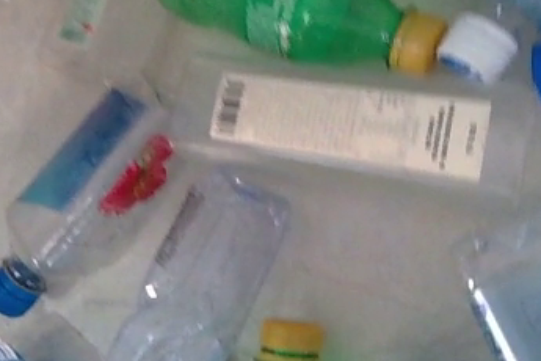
If the gripper were lined up over the white-labelled bottle at x=449, y=134 but meant to reach the green bottle at x=303, y=3, which way should it shift in the image, left or right?

left

Would a coin placed midway between the green bottle at x=303, y=3 and the white-labelled bottle at x=449, y=134 be on the left of the white-labelled bottle at x=449, y=134 in the photo?

yes

